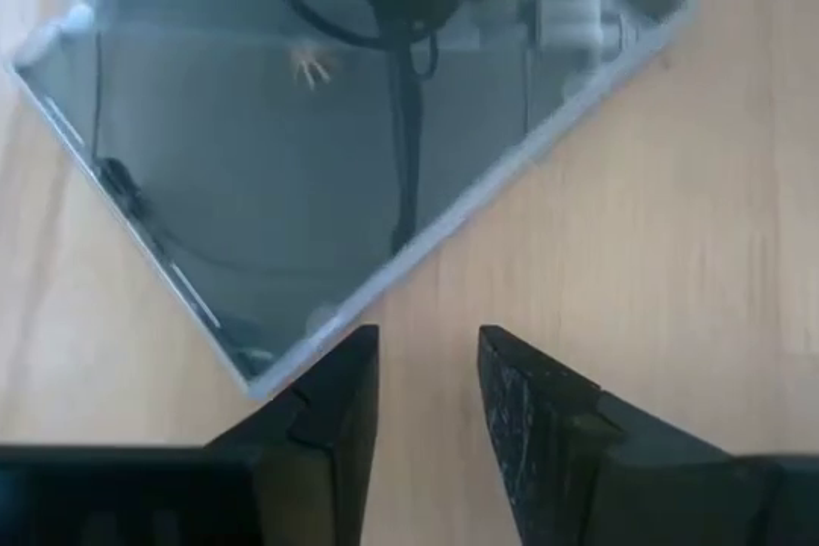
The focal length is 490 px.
required lateral move for the dark case at [254, 378]	Left
the dark case at [254, 378] up/down offset (gripper frame)	Down 0.5 inches
the dark case at [254, 378] depth estimate	4.9 inches
